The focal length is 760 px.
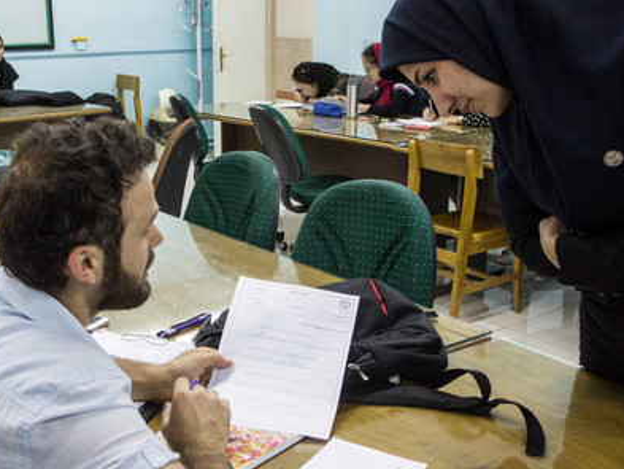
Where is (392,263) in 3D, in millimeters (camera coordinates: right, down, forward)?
(215, 77, 2042)

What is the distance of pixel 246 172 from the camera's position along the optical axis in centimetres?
258

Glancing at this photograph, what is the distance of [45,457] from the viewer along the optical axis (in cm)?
82

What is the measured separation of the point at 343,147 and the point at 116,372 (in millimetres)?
3975

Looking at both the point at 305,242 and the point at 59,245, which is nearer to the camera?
the point at 59,245

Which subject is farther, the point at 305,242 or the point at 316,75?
the point at 316,75

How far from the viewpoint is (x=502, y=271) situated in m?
4.21

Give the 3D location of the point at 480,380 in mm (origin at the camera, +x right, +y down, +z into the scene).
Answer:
(267, 233, 1215)

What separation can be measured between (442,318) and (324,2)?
6003mm

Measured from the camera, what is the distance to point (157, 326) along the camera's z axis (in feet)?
5.24

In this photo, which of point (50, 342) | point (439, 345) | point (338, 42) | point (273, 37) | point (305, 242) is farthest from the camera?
point (273, 37)

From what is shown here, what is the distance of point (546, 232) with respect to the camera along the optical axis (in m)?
1.31

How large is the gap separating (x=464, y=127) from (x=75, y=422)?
149 inches

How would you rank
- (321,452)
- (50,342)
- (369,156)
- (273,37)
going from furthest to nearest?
(273,37) → (369,156) → (321,452) → (50,342)

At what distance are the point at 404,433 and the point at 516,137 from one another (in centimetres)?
51

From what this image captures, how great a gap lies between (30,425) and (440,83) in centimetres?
80

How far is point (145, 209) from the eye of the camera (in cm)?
102

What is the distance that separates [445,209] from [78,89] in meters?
4.94

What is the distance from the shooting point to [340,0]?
703cm

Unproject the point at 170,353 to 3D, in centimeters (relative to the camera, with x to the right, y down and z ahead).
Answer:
(-27, 22, 140)

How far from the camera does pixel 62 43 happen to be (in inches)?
295

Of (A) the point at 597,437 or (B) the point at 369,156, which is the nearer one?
(A) the point at 597,437

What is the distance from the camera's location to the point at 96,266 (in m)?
0.97
